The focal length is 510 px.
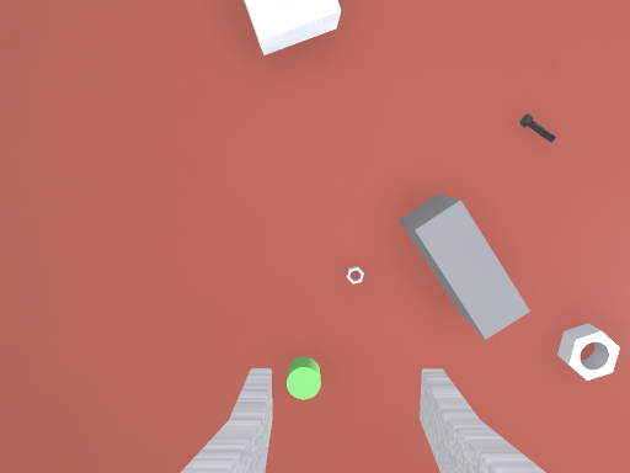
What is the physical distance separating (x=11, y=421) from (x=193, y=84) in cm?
33.1

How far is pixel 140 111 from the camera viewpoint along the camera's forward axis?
407 millimetres

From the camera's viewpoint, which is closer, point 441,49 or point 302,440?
point 441,49

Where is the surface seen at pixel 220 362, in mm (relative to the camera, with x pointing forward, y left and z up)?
(441, 81, -109)

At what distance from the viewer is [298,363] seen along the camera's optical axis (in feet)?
1.406

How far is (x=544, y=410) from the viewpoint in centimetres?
45.5

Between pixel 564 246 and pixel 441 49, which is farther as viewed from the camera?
pixel 564 246

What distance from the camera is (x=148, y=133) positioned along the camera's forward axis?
410mm

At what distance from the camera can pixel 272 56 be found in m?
0.403

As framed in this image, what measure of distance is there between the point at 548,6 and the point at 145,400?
46.4cm

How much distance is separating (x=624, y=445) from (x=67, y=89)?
56.7cm

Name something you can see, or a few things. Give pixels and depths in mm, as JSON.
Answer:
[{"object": "bolt", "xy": [537, 127], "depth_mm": 409}, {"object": "cylinder", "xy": [303, 378], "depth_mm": 422}, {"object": "block", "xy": [464, 264], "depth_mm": 370}, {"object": "nut", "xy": [357, 280], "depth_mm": 427}]

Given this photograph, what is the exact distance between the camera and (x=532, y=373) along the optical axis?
1.474ft

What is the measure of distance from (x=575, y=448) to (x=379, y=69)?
1.235 feet

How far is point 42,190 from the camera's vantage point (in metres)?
0.415

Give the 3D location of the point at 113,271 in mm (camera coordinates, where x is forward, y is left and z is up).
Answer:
(427, 168, -29)

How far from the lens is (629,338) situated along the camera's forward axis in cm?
44.6
